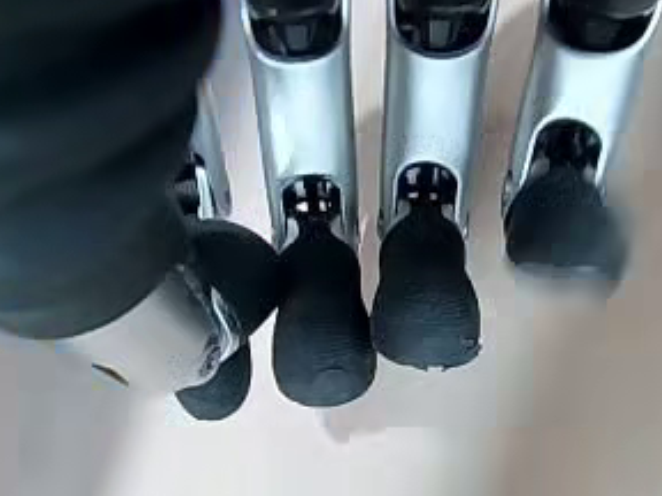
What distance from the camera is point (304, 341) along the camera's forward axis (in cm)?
11.4

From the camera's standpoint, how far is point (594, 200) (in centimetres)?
12.9

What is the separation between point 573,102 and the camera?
127mm

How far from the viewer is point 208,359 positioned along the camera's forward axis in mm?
99

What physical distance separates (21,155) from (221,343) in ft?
0.20

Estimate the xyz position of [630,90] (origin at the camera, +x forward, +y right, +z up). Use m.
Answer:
(0.126, 0.048, 0.025)

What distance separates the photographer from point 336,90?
12.9 centimetres

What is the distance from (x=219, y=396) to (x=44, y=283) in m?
0.07

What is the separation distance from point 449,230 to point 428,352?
0.087ft

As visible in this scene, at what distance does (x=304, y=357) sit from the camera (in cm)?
11.3

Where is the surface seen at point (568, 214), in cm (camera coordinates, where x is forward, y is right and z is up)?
(12.6, 3.9, 0.5)

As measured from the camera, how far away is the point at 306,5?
0.374 ft

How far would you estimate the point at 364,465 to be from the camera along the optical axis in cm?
16.5

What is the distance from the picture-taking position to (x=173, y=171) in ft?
0.22

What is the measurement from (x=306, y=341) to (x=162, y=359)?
2.9 centimetres

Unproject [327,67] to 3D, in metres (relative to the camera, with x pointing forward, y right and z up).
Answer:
(0.125, -0.001, 0.029)
